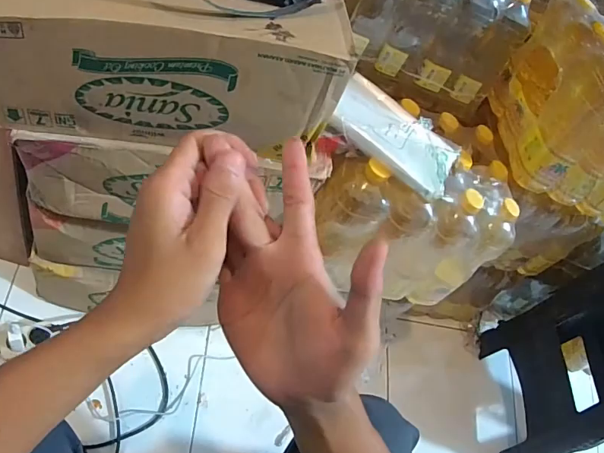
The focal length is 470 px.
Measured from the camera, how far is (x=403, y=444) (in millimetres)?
434

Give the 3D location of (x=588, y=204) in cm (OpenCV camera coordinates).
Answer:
(46.9, -3.7, 64.9)

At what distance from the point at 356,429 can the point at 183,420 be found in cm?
55.5

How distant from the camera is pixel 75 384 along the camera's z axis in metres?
0.24

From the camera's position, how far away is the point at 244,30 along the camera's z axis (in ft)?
1.27

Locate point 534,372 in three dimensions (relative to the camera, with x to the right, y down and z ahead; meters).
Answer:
(0.522, 0.303, 0.889)

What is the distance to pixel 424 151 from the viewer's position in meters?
0.56

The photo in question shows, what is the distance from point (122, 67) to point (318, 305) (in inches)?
11.35

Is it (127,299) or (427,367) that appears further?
(427,367)

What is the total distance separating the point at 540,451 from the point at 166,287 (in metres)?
0.96

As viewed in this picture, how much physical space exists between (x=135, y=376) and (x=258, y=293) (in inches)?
23.25

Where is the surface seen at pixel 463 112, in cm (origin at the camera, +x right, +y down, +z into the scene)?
(26.2, -17.6, 69.3)

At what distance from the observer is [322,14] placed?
434 mm

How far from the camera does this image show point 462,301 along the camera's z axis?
1061mm

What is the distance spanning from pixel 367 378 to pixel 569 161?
592 mm

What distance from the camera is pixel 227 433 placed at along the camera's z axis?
765 mm

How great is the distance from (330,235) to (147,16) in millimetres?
373

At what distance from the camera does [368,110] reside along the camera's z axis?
1.827ft

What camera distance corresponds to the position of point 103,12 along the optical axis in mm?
350
